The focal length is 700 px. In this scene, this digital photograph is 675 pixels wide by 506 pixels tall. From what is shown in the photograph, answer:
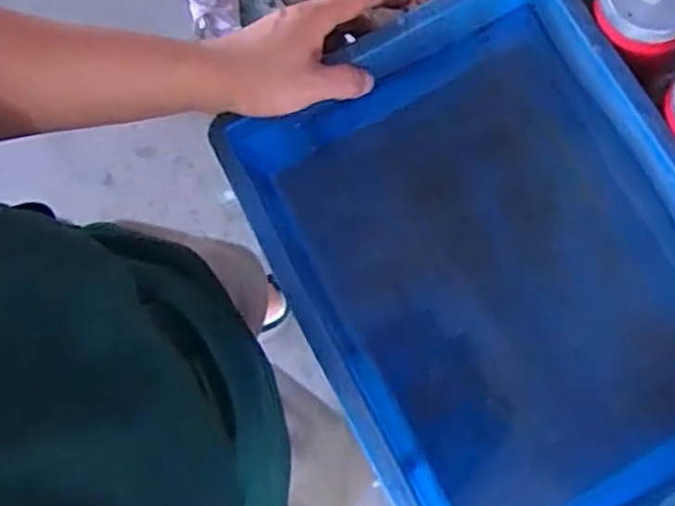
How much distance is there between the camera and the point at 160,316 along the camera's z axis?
0.461 m

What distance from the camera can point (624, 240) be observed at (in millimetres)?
550

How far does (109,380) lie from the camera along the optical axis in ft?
1.180

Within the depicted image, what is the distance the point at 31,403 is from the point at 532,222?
39.7cm

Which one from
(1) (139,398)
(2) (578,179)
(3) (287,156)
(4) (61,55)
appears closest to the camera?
(1) (139,398)

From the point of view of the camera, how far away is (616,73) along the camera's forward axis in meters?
0.483

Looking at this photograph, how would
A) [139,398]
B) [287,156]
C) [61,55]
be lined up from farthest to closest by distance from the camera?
[287,156] → [61,55] → [139,398]

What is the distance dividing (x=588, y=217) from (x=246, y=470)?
322mm

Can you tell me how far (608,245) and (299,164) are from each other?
27.3 centimetres

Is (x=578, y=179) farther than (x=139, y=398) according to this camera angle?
Yes

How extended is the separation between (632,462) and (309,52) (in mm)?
408

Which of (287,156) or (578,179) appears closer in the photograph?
(578,179)

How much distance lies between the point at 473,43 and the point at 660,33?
0.172 metres

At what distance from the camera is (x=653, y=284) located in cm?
55.0

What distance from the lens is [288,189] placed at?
61.6 centimetres

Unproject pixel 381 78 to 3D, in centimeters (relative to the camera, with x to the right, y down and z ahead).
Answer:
(3.8, -14.4, 56.9)

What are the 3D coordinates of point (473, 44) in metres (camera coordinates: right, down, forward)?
(0.120, -0.183, 0.589)

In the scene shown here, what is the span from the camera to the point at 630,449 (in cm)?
56.4

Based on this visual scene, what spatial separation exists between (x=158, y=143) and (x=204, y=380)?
43.45 inches

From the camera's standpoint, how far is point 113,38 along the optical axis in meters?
0.473

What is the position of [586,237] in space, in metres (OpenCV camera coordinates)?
(0.210, -0.013, 0.564)

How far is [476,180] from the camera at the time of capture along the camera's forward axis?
1.850ft
